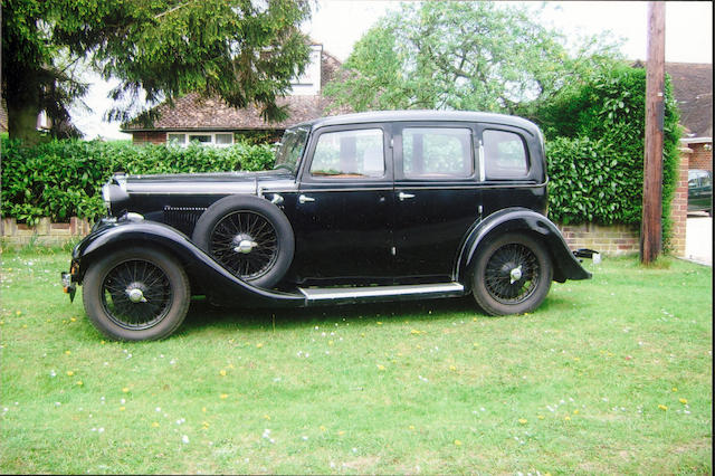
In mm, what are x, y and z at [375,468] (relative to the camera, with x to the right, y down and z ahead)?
(91, 1145, 2982)

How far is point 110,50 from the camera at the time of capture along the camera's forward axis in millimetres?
10352

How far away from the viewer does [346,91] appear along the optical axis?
16297 millimetres

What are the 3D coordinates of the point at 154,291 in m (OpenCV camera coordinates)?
(-1.70, 0.45, 5.05)

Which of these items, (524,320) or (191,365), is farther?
(524,320)

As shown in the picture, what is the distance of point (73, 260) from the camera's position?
16.4 feet

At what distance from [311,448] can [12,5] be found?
8980 millimetres

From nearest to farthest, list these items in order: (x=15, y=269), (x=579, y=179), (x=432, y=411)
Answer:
(x=432, y=411) → (x=15, y=269) → (x=579, y=179)

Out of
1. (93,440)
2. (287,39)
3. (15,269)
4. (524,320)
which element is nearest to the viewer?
(93,440)

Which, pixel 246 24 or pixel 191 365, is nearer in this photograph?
pixel 191 365

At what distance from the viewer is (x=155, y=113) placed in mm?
12594

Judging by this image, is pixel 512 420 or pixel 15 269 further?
pixel 15 269

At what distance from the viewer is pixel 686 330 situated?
18.7 feet

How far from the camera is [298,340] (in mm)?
5160

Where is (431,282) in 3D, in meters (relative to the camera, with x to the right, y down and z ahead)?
(0.74, 0.44, 5.96)

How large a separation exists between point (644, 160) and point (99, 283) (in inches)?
319

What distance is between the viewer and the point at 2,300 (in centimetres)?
630

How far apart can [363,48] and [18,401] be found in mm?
13092

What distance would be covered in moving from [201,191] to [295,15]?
680cm

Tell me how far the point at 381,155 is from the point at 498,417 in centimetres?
286

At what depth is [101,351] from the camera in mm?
4723

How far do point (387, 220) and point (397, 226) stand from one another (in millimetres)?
116

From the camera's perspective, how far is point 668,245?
1034 centimetres
